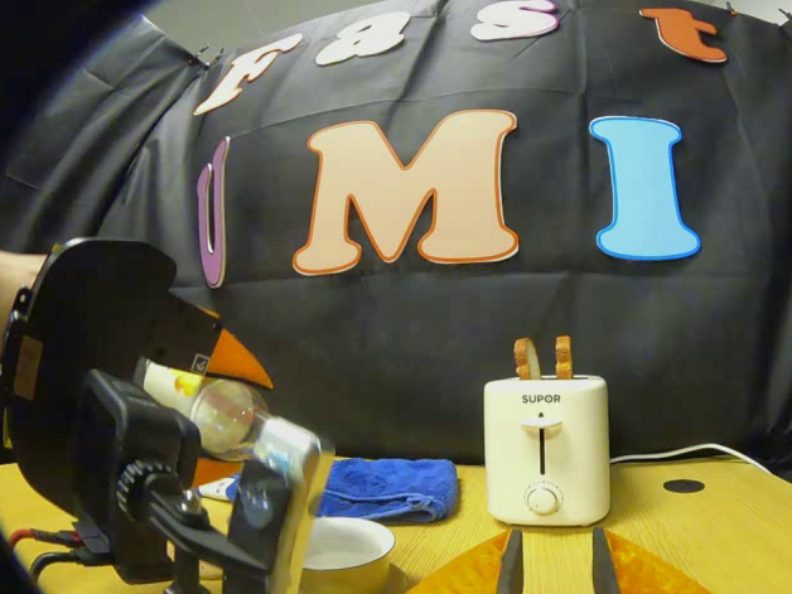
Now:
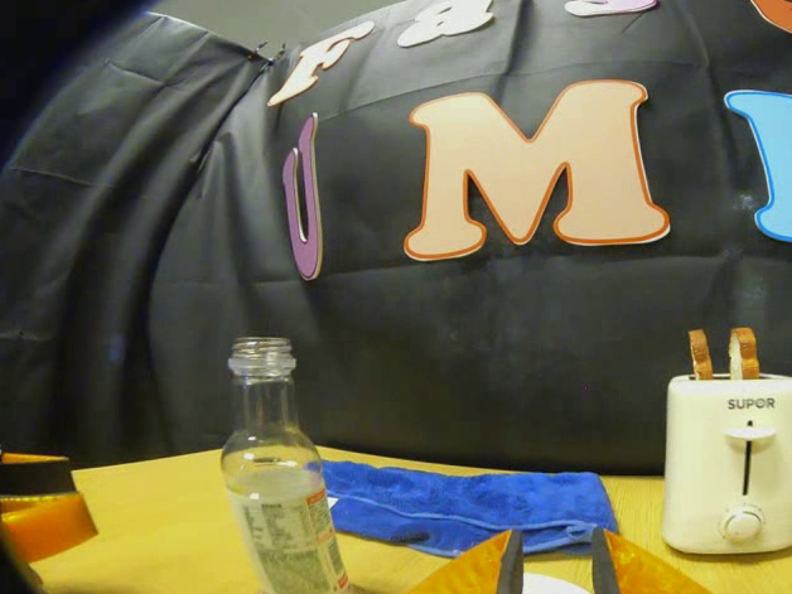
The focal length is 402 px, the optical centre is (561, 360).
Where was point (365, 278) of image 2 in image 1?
[261, 287]
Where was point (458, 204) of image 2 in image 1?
[339, 225]
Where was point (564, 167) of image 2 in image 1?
[431, 192]
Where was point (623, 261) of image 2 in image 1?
[477, 277]
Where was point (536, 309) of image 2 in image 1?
[399, 318]
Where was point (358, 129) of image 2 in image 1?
[267, 147]
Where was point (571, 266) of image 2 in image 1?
[432, 281]
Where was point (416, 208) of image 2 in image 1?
[305, 228]
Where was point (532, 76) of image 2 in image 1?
[421, 103]
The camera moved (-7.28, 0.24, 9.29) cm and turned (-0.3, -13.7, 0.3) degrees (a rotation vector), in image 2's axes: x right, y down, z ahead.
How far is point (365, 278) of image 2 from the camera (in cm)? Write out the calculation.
Match in image 1: (261, 287)
Lens distortion: too large to triangulate
Depth ≈ 59.1 cm
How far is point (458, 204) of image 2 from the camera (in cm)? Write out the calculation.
Match in image 1: (339, 225)
Lens distortion: too large to triangulate
Depth ≈ 54.1 cm
